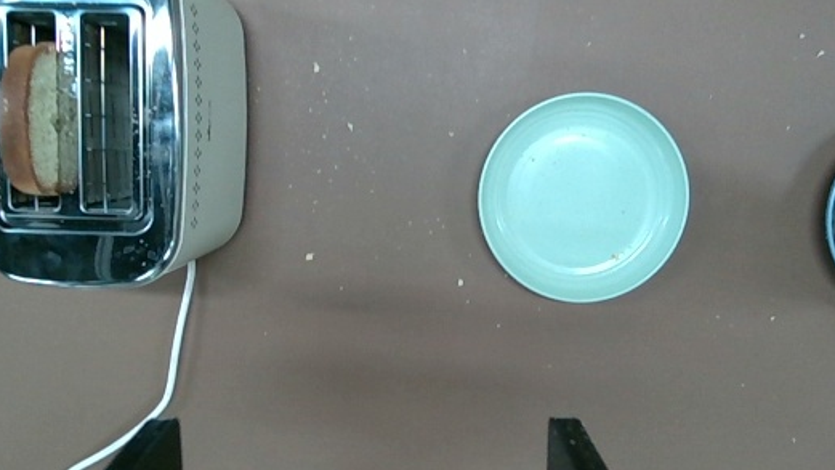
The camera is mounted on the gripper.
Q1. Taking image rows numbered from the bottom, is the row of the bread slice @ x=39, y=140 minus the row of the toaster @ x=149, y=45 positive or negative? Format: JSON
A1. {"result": "negative"}

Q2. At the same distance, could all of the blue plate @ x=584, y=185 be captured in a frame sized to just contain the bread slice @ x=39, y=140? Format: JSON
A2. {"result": "no"}

